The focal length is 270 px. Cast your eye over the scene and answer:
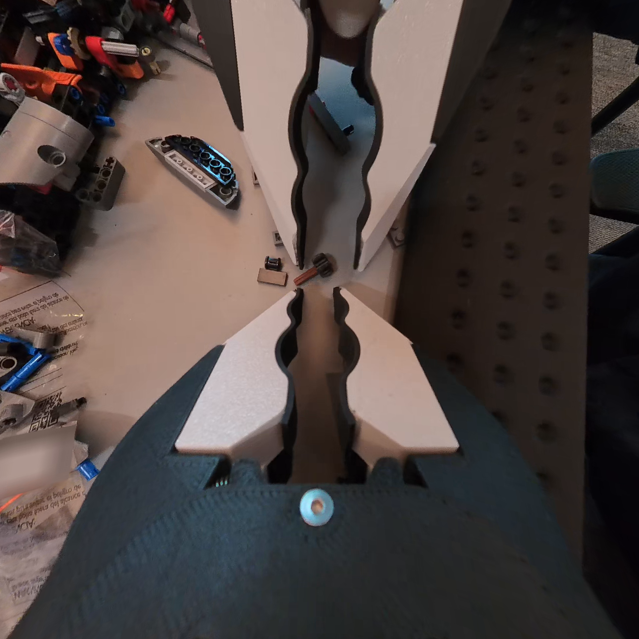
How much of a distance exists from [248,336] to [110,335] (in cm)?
10.1

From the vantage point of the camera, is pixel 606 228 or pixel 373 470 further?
pixel 606 228

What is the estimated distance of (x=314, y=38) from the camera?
0.292 ft

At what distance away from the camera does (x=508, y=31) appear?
16.8 centimetres

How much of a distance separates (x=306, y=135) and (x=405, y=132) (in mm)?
97

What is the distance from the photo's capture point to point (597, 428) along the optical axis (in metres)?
0.181

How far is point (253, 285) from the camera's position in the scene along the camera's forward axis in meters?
0.155

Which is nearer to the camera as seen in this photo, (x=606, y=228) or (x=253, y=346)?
(x=253, y=346)

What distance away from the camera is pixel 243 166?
169 mm

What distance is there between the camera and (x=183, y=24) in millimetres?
172

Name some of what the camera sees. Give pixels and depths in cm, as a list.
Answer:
- small black bushing [272, 263]: 15.2 cm
- pale table [164, 241]: 15.8 cm
- dark perforated board [502, 276]: 13.9 cm
- reddish-brown axle [316, 271]: 15.4 cm

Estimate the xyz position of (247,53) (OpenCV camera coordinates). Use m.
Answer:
(-0.024, -0.090, 0.091)

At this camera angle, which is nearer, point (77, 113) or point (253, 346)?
point (253, 346)

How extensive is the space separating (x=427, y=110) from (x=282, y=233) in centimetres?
7.6

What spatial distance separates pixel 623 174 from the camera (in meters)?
0.276

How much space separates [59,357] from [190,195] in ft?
0.377

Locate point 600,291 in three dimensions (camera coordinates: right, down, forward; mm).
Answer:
(229, -23, 219)

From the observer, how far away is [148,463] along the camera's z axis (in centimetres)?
6.0
